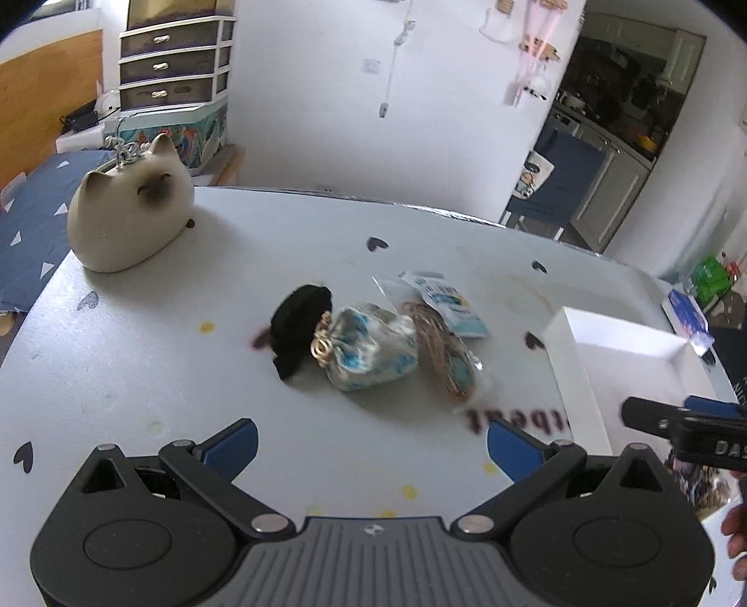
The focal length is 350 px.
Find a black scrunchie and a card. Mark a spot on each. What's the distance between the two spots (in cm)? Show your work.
Black scrunchie: at (301, 322), depth: about 27.6 cm
Card: at (448, 304), depth: about 34.6 cm
Offset in the image plane: about 13.6 cm
Depth offset = 34.6 - 27.6 = 7.0 cm
Total distance = sqrt(offset in the image plane^2 + depth offset^2) = sqrt(13.6^2 + 7.0^2) = 15.3 cm
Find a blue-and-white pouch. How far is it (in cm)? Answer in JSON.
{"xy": [374, 348], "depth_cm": 26.3}
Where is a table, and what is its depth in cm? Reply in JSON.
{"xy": [140, 374], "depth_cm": 25.2}
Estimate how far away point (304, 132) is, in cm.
106.1
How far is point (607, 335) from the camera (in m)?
0.377
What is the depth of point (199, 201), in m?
0.419
